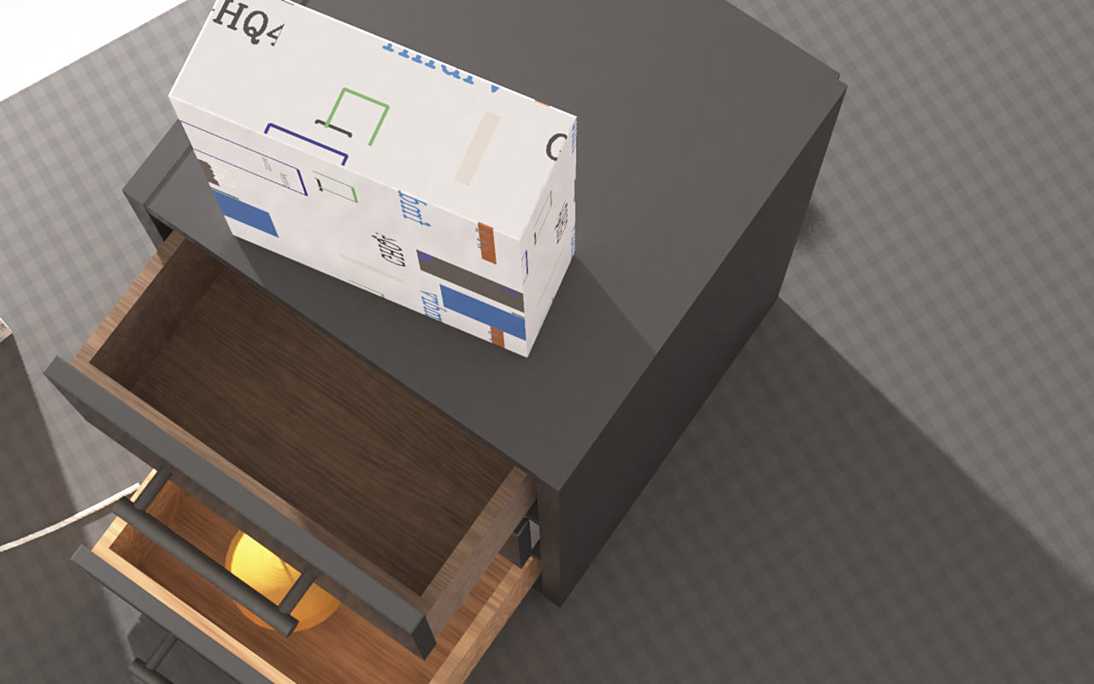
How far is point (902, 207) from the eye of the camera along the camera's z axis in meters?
1.619

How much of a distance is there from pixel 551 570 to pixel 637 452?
9.8 cm

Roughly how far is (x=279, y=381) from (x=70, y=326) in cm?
35.6

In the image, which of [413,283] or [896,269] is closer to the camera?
[413,283]

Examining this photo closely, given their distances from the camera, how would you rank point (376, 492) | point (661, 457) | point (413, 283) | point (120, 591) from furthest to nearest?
point (661, 457) > point (120, 591) > point (376, 492) > point (413, 283)

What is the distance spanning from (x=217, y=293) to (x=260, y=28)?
33.9 cm

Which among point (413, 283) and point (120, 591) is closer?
point (413, 283)

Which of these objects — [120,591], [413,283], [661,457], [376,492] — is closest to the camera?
[413,283]

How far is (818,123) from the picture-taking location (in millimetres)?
1199

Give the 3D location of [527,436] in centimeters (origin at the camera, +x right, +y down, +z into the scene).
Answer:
(-1.0, 4.8, 115.7)

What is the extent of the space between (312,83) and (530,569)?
0.550 meters

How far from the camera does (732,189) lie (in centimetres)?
119.0

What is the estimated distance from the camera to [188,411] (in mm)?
1295

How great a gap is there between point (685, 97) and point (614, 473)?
0.249m

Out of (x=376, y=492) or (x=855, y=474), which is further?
(x=855, y=474)

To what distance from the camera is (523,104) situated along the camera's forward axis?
3.243 ft

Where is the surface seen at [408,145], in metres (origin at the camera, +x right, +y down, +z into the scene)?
(-0.060, -0.085, 0.984)

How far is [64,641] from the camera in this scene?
1544 millimetres

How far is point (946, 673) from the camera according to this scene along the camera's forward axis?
1534 millimetres

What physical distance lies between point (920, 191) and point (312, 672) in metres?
0.548

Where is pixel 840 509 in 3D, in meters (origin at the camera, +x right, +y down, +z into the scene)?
(0.203, 0.115, 1.564)

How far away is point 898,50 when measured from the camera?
5.414 ft

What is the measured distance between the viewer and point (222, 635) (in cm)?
143.5
